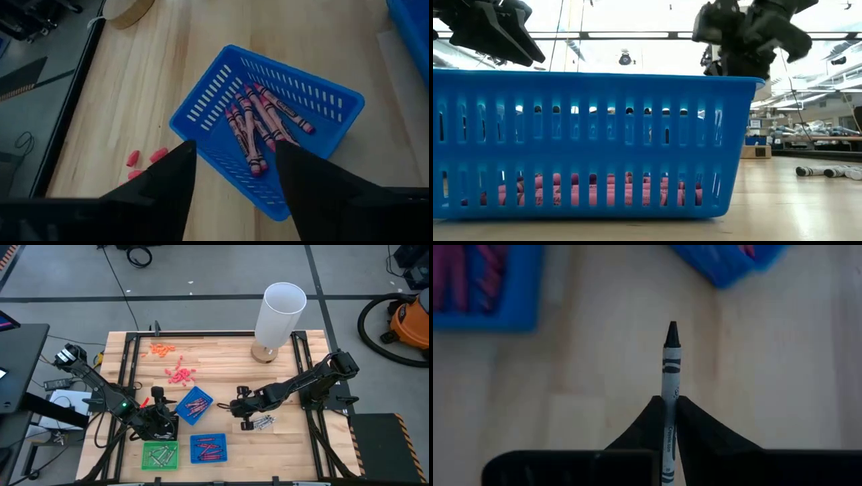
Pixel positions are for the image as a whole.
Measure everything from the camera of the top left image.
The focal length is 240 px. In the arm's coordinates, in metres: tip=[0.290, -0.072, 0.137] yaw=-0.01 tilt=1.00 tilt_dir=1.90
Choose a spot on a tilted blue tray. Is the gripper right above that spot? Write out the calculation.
Tilted blue tray: pixel (327, 96)
Where the gripper would land: (301, 206)
Gap right in the picture ≈ 0.045 m
Gap up in the picture ≈ 0.076 m
Picture right, in the arm's axes = (cos(yaw), sin(yaw)) = (cos(-0.01), sin(-0.01)) = (1.000, -0.010)
Picture up, in the arm's axes = (-sin(yaw), cos(yaw)) = (0.010, 1.000)
Move = gap right · picture right + gap up · picture up = 0.045 · (1.000, -0.010) + 0.076 · (0.010, 1.000) = (0.046, 0.076) m
Target = tip + move = (0.290, -0.072) + (0.046, 0.076) = (0.336, 0.004) m
Length of the move = √(0.046² + 0.076²) = 0.089 m
Lined up (within 0.02 m)? 0.089 ≥ 0.02, so no
